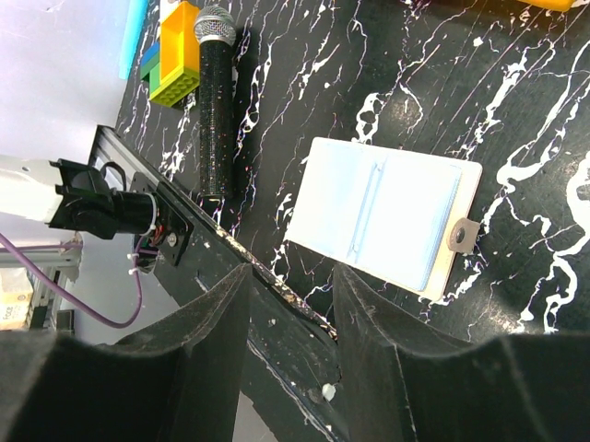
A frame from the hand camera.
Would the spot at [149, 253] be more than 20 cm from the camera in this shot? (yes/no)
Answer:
Yes
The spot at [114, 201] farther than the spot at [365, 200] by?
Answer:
Approx. 17.9 cm
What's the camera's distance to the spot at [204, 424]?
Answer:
Approx. 7.0 cm
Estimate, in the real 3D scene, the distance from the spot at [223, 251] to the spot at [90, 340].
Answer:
Approx. 46.0 cm
